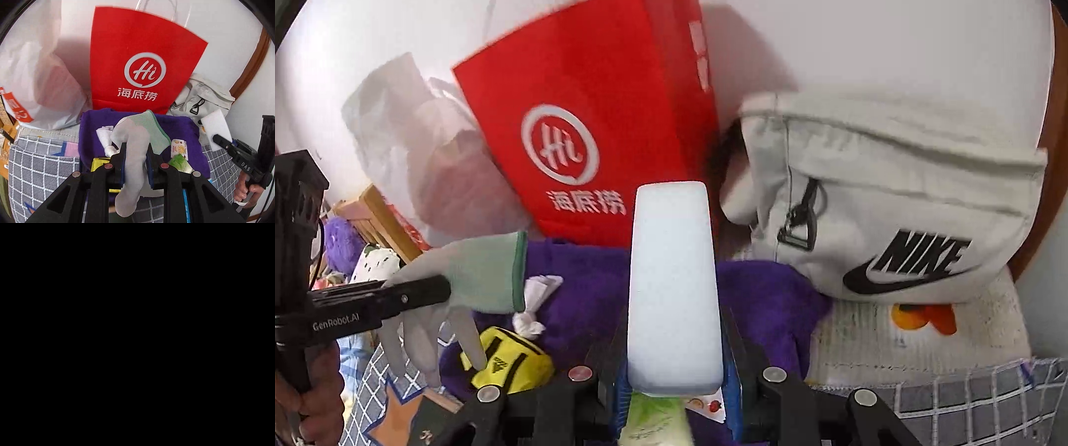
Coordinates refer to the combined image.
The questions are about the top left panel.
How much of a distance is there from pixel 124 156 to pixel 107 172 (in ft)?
0.078

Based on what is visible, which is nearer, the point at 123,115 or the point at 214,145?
the point at 214,145

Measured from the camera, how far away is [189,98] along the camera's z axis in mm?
306

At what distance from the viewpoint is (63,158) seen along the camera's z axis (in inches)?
7.68

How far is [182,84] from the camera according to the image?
237 mm

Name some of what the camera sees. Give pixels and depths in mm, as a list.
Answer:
- red paper bag (137, 68): 193 mm
- purple fleece cloth (180, 130): 325 mm

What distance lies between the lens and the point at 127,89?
0.235 meters

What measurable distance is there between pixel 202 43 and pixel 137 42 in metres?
0.138

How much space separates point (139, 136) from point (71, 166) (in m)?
0.197

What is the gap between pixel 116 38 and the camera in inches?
5.47

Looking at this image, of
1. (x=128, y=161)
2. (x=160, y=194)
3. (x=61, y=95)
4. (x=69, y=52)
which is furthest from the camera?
(x=69, y=52)

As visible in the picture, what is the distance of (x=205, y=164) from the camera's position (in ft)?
0.820

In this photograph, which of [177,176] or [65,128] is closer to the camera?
[177,176]

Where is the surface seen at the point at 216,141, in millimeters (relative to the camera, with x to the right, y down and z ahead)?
(162, 46, 163)

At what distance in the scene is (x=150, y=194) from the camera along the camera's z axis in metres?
0.115

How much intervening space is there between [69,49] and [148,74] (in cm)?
23.8

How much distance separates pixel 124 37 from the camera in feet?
0.454

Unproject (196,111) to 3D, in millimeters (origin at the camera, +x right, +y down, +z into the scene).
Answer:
(207, -27, 318)
